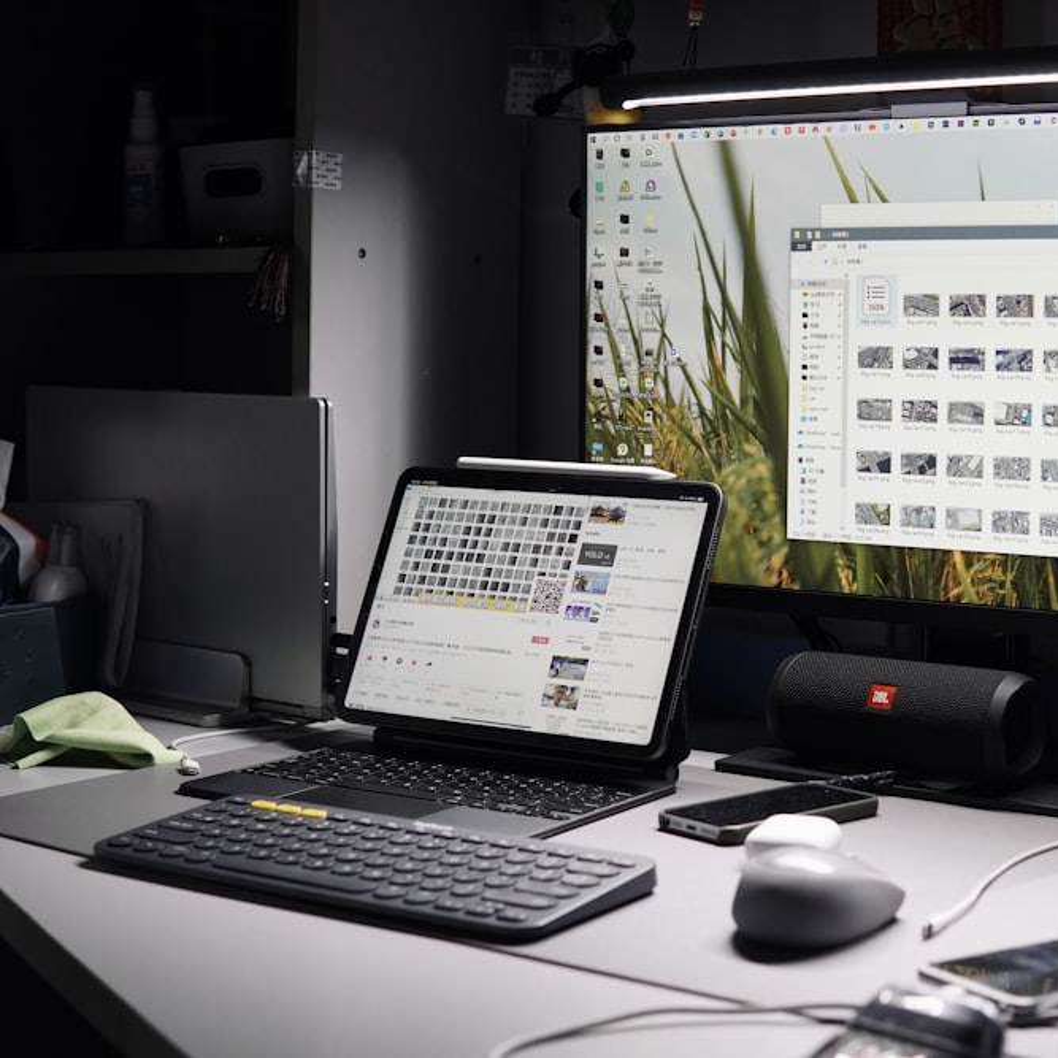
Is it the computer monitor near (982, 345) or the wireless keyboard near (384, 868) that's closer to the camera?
the wireless keyboard

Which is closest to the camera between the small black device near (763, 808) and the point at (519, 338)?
the small black device near (763, 808)

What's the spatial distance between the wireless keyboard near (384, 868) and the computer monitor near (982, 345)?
approx. 0.5 m

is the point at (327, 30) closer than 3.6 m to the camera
yes

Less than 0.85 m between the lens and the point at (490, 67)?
no

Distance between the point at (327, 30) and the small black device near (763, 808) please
approx. 0.7 m

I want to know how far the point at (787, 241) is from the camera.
approx. 1.6 m

